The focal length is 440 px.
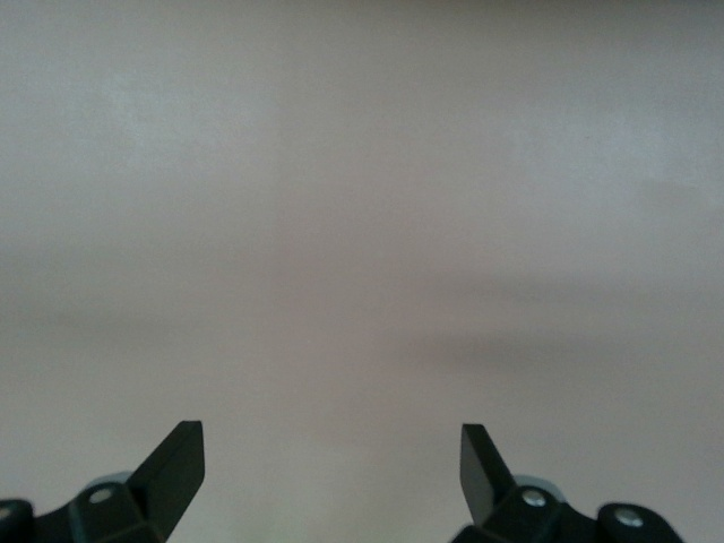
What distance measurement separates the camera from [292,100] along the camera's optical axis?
52.3 centimetres

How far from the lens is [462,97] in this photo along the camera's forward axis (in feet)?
1.732

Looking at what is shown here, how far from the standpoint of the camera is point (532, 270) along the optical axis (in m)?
0.575

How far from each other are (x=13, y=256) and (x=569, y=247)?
714 mm

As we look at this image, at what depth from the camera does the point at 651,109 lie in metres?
0.536

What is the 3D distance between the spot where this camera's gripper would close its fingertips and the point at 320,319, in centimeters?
42.0

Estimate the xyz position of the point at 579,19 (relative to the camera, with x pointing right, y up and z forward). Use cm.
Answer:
(25.4, 30.0, 51.3)

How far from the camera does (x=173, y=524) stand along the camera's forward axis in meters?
0.126

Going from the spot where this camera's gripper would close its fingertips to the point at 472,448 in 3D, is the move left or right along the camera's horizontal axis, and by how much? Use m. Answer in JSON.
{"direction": "right", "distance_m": 0.043}

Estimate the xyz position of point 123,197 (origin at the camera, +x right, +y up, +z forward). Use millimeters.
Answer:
(-299, 94, 540)

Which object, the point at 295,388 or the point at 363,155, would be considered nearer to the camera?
the point at 363,155

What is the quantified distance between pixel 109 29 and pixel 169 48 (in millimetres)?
69

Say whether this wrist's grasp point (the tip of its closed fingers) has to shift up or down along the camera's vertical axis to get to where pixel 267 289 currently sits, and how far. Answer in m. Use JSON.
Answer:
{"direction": "up", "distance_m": 0.039}

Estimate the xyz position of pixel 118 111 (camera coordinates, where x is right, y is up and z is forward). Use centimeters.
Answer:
(-29.5, 19.4, 51.9)

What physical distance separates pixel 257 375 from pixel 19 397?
0.323 meters

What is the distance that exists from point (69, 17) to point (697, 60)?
74.1 cm

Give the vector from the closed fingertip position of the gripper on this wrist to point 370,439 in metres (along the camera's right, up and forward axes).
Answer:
(0.019, -0.175, 0.453)

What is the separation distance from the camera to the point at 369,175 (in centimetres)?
54.4

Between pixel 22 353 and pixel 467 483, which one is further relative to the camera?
pixel 22 353

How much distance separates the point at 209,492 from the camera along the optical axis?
0.627m

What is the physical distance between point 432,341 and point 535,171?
25.6cm

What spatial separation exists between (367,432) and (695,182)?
1.788ft

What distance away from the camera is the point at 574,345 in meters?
0.598

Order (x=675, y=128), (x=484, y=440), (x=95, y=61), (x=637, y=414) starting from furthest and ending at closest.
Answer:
(x=637, y=414) > (x=675, y=128) > (x=95, y=61) > (x=484, y=440)

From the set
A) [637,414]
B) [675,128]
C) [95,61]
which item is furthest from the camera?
[637,414]

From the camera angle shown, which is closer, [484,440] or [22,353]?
[484,440]

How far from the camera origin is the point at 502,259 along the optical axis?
1.874ft
